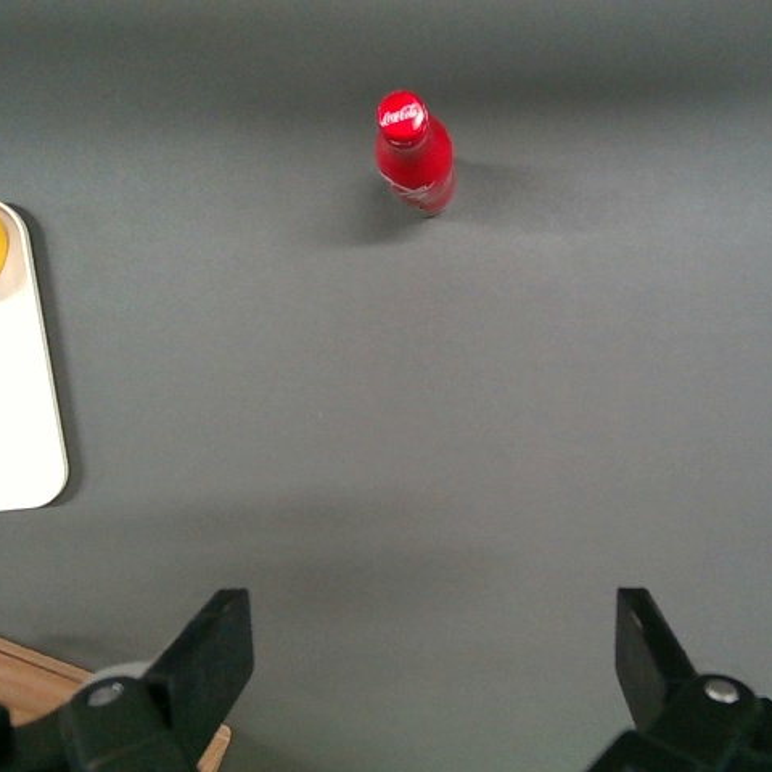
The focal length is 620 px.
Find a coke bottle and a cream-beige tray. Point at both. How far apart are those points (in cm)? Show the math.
Coke bottle: at (414, 153), depth: about 36.6 cm
Cream-beige tray: at (0, 418), depth: about 52.9 cm
Offset in the image plane: about 40.5 cm
Depth offset = 52.9 - 36.6 = 16.3 cm
Total distance = sqrt(offset in the image plane^2 + depth offset^2) = sqrt(40.5^2 + 16.3^2) = 43.7 cm
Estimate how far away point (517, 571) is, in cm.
54.9
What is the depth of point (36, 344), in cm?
52.2
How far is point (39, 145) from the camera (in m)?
0.51
